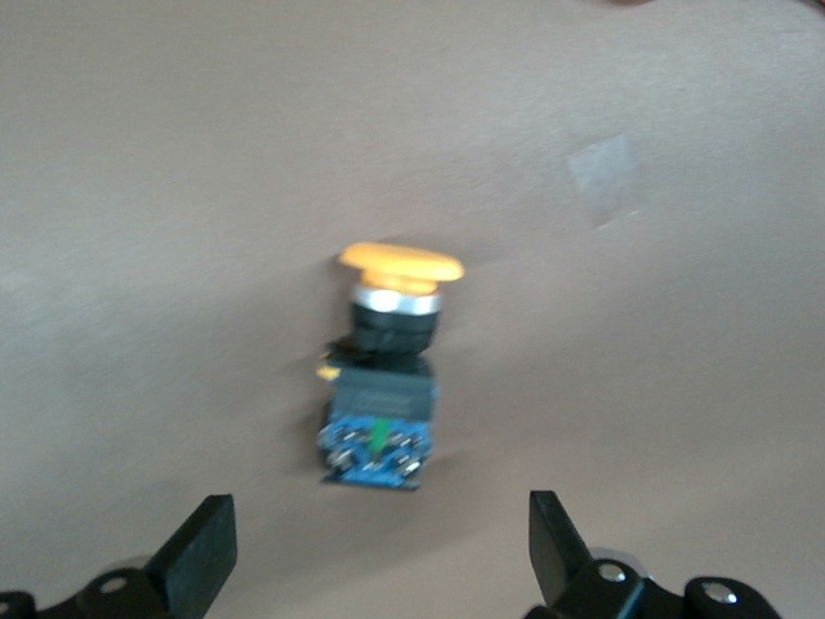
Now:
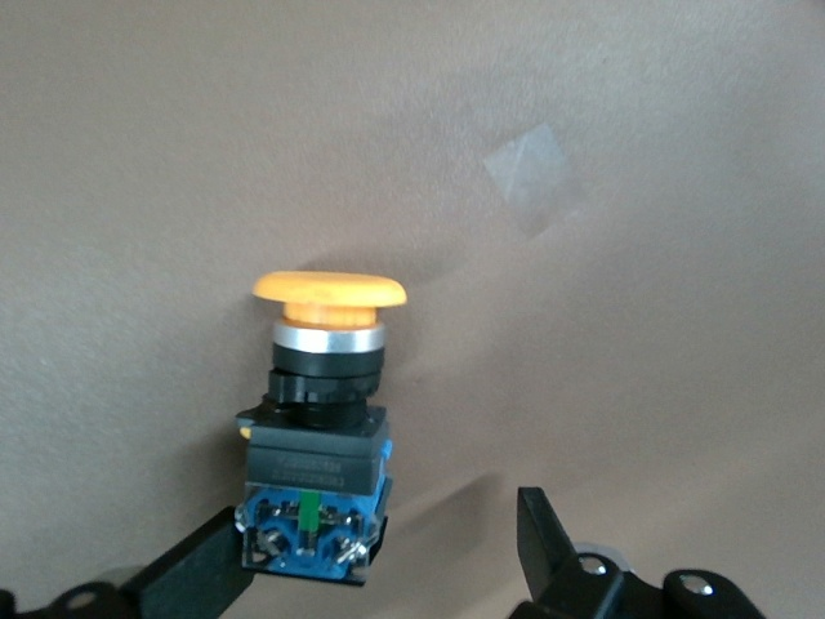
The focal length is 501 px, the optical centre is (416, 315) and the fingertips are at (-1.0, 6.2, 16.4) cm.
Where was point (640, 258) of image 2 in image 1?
[681, 260]
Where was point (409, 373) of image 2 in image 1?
[455, 341]
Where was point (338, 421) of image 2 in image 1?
[402, 367]
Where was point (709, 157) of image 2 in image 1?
[755, 185]
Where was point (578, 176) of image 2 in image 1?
[642, 182]
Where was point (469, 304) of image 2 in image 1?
[524, 282]
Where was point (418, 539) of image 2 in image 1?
[448, 476]
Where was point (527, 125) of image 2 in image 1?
[609, 134]
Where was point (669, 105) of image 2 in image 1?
[729, 135]
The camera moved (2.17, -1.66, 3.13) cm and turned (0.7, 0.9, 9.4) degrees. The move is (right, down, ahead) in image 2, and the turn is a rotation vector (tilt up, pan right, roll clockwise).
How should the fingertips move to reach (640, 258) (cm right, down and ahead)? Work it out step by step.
In image 1: (681, 260)
Lens distortion: small
Corrected for the turn = (681, 260) rotated by (-0.7, -0.9, -9.4) degrees = (659, 225)
Disparity in y = 225 - 258 = -33 px
Pixels from centre = 225 - 315 = -90 px
Depth = (focal length * move down - pixels from centre * move ahead) / disparity = (501 * (-1.66) - (-90) * 3.13) / (-33) = (-831.66 - (-281.7)) / (-33) = -549.96 / (-33) = 16.7 cm
Right of the camera = (x - centre x) * depth / focal length = (640 - 416) * 16.7 / 501 = 7.5 cm
Down from the camera = (y - centre y) * depth / focal length = (258 - 315) * 16.7 / 501 = -1.9 cm
Offset = (right, down, depth) - fingertips = (7.5, -1.9, 16.7) - (-1.0, 6.2, 16.4) = (8.5, -8.1, 0.3) cm
Is that point where the fingertips would close? no
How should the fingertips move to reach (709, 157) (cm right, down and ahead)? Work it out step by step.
In image 1: (755, 185)
Lens distortion: small, but there's too little parallax to triangulate reliably
Estimated depth ~ 16.4 cm
Right of the camera = (x - centre x) * depth / focal length = (709 - 416) * 16.4 / 501 = 9.6 cm
Down from the camera = (y - centre y) * depth / focal length = (157 - 315) * 16.4 / 501 = -5.2 cm
Offset = (right, down, depth) - fingertips = (9.6, -5.2, 16.4) - (-1.0, 6.2, 16.4) = (10.6, -11.4, 0.0) cm
Is that point where the fingertips would close? no
